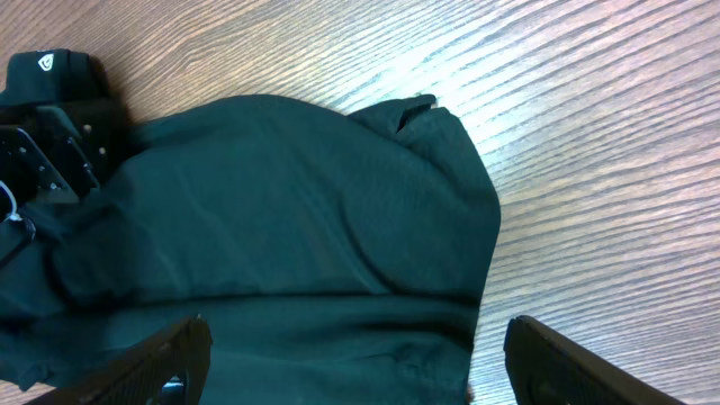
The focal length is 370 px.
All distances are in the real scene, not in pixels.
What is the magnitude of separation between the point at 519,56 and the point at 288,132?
178 mm

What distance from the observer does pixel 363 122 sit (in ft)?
0.919

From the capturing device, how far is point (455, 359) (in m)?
0.273

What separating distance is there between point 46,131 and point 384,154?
0.798 ft

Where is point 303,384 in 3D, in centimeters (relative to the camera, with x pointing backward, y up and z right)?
(-31.1, -15.7, -4.6)

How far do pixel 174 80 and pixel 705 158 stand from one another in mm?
403

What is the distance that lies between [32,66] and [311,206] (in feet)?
0.965

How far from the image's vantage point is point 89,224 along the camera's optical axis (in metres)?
0.361

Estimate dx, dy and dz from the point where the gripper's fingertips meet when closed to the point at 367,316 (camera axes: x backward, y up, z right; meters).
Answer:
(-0.196, -0.057, 0.009)

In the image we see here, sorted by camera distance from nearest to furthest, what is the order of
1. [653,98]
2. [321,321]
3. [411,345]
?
[653,98] → [411,345] → [321,321]

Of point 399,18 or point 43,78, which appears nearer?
point 399,18

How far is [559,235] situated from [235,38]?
297 millimetres

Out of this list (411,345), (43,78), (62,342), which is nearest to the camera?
(411,345)

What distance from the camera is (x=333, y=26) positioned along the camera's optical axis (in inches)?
11.15

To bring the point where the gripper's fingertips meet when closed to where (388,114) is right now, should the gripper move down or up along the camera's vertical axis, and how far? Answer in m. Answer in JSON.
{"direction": "up", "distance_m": 0.100}

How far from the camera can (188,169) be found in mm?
321

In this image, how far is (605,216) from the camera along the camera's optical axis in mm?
243

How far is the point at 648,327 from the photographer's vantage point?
0.241 metres

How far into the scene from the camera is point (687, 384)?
237mm

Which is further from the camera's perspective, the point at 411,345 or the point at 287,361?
the point at 287,361

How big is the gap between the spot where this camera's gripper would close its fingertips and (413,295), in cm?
19.5

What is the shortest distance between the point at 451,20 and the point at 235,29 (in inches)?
6.98

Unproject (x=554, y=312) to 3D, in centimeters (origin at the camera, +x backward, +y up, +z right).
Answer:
(-25.6, -7.8, 13.9)

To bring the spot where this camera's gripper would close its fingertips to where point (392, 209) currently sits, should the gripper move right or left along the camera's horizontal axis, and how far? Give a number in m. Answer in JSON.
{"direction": "right", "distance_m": 0.027}

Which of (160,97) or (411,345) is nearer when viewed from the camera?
(411,345)

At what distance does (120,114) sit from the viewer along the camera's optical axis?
1.105 ft

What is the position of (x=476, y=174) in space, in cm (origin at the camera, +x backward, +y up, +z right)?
(-26.1, 1.9, 8.6)
